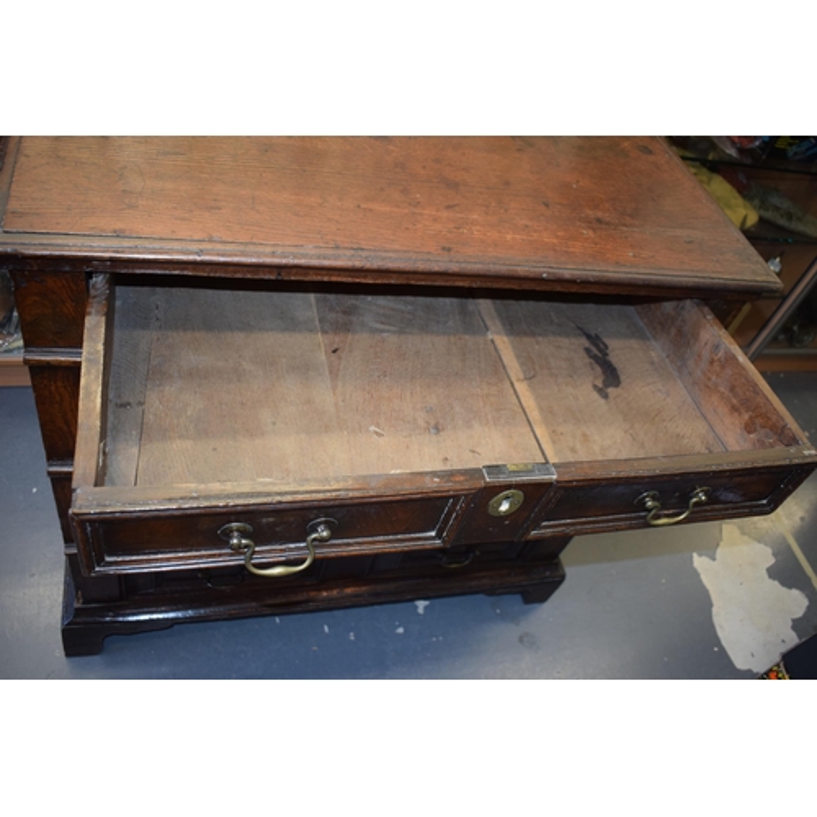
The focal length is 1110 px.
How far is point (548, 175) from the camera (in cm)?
143.6
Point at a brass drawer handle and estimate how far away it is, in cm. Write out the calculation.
Location: (280, 571)
Edge pixels: (231, 546), (330, 538)
Size in the image = sqrt((330 - 231)**2 + (546 - 538)**2) = 99 px
Physical size ~ 10.5 cm
Depth = focal length * physical size / size in the image = 1110 * 10.5 / 99 = 117.7 cm
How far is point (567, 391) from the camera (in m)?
1.427
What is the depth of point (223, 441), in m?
1.267
